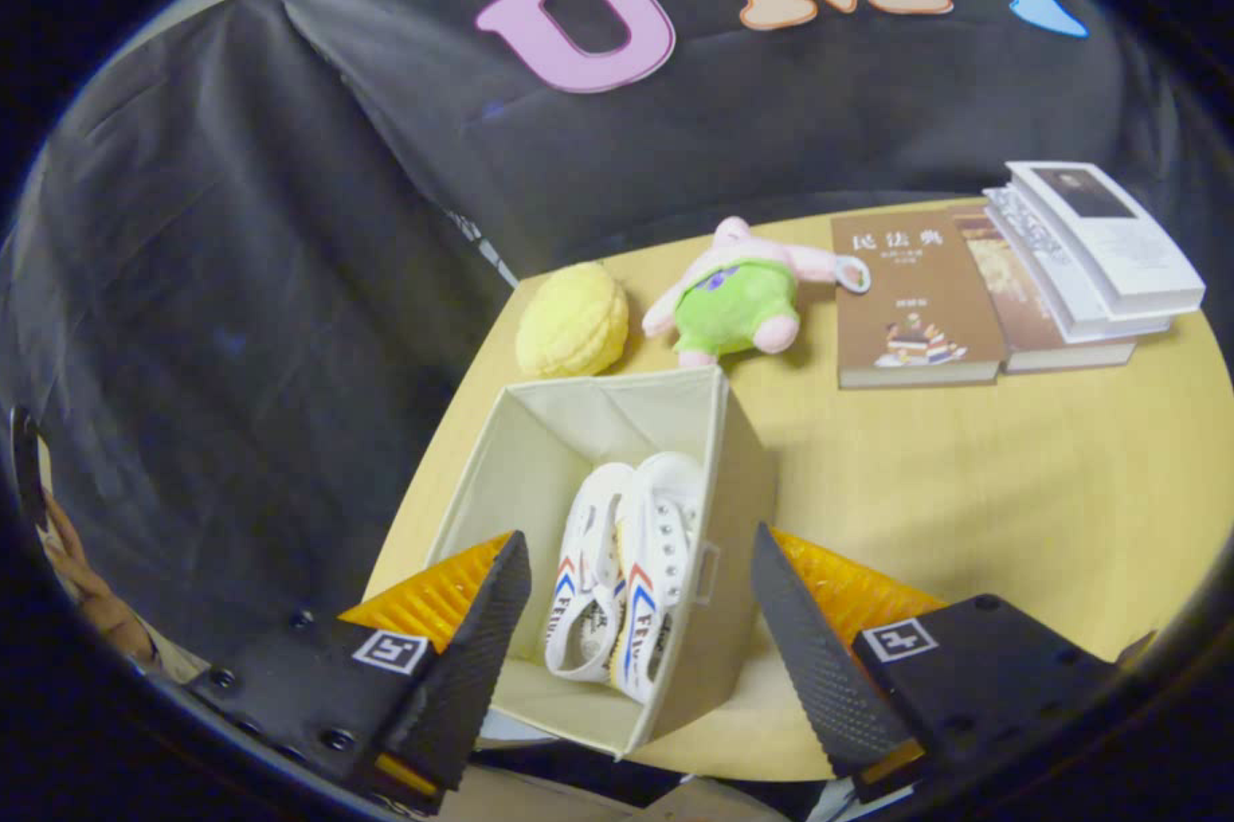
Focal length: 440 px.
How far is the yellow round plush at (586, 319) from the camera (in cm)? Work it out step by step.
Real size ≈ 14.8 cm
Endpoints: (518, 325), (632, 316)
Size in the image = √((632 - 518)² + (325 - 316)²) = 114 px
Distance from the camera = focal length × real size / size in the image = 440 × 14.8 / 114 = 57.1 cm
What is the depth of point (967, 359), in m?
0.330
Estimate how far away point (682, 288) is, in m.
0.476
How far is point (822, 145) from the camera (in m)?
0.612
